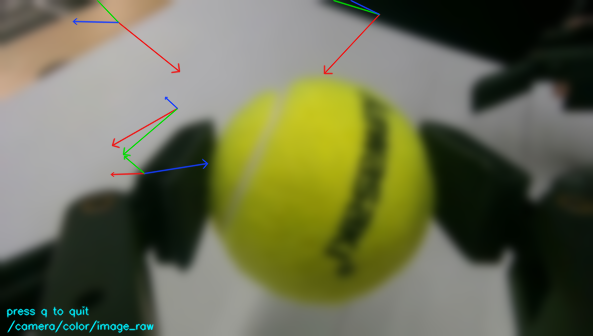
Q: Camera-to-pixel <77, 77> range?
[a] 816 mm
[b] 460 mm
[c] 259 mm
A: c
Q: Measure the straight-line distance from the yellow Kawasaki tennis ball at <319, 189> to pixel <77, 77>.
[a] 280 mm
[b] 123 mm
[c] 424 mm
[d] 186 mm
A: a
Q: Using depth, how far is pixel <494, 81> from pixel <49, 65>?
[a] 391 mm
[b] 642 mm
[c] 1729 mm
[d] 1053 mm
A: a
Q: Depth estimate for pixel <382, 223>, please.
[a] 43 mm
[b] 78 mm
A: b
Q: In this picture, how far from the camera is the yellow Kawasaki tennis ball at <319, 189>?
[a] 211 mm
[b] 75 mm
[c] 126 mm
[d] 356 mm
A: b
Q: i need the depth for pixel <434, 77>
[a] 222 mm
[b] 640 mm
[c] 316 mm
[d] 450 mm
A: c
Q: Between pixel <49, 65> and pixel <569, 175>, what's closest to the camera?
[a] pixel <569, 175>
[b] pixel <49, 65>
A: a
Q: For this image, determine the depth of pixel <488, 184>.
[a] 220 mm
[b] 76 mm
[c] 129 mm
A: b
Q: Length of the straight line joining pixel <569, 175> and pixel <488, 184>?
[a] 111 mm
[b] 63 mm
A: a
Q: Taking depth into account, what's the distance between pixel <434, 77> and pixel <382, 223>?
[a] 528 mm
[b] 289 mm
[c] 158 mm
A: b
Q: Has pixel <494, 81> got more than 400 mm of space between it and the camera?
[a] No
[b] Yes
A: a
